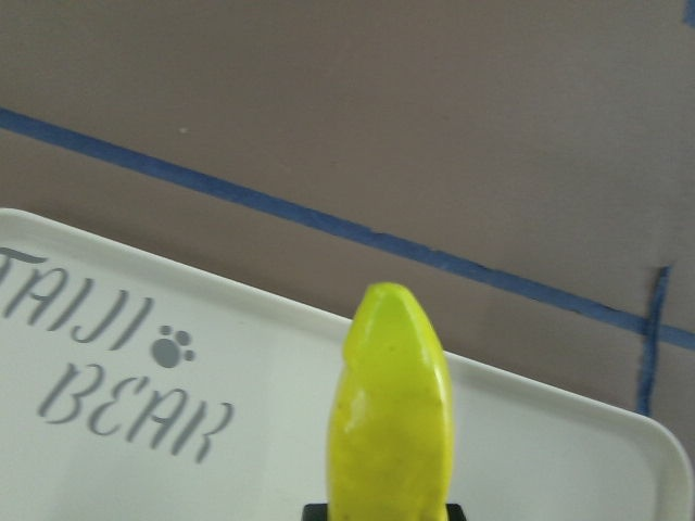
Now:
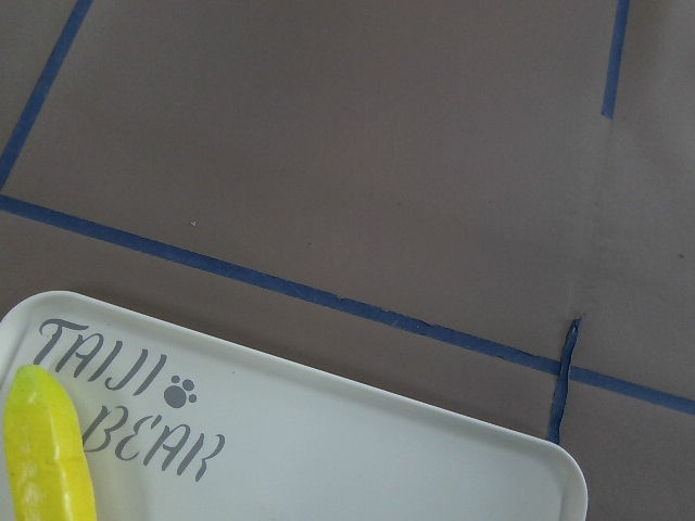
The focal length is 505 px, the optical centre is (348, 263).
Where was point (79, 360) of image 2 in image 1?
[36, 303]
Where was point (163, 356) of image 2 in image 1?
[149, 300]
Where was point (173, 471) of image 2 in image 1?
[166, 450]
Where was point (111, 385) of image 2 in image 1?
[79, 337]
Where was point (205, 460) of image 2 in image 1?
[209, 436]
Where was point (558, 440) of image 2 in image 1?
[649, 413]
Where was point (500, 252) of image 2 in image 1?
[573, 182]
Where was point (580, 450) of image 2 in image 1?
[673, 427]
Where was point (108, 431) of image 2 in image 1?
[76, 397]
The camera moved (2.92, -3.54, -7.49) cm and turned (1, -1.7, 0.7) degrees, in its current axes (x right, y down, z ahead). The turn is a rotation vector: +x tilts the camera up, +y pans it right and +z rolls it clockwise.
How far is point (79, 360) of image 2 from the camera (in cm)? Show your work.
Match in image 1: (36, 303)
Lens distortion: small
Corrected for the turn = (36, 303) rotated by (-1, 1.7, -0.7) degrees = (56, 315)
Parallax in y = 315 - 360 = -45 px
Pixels from centre = 315 - 263 = 52 px
Depth = (focal length * move down - pixels from centre * move ahead) / parallax = (505 * (-3.54) - 52 * (-7.49)) / (-45) = (-1787.7 - (-389.48)) / (-45) = -1398.22 / (-45) = 31.1 cm
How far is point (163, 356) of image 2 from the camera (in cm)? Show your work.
Match in image 1: (149, 300)
Lens distortion: small
Corrected for the turn = (149, 300) rotated by (-1, 1.7, -0.7) degrees = (166, 311)
Parallax in y = 311 - 356 = -45 px
Pixels from centre = 311 - 263 = 48 px
Depth = (focal length * move down - pixels from centre * move ahead) / parallax = (505 * (-3.54) - 48 * (-7.49)) / (-45) = (-1787.7 - (-359.52)) / (-45) = -1428.18 / (-45) = 31.7 cm
